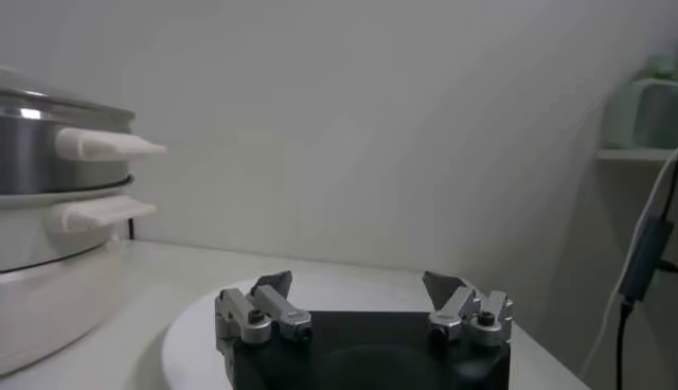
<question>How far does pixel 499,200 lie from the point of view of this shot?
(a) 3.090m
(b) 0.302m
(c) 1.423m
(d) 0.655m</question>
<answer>d</answer>
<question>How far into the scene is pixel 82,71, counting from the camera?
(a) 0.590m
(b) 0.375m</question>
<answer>a</answer>
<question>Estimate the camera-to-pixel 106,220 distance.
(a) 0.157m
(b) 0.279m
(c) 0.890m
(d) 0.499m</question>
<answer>b</answer>
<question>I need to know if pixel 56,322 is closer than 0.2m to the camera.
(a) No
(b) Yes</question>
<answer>a</answer>
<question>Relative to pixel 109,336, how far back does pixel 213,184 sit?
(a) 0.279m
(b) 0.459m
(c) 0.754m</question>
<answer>a</answer>
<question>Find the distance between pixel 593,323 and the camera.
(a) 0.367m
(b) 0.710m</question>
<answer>b</answer>
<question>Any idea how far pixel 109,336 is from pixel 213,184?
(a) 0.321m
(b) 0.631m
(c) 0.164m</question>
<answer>a</answer>
